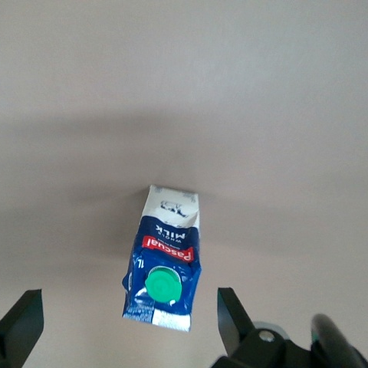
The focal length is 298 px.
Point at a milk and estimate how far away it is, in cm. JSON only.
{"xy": [163, 264], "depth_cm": 29.7}
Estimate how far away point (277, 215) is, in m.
0.461
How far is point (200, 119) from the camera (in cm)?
42.8
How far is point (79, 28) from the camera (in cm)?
40.5
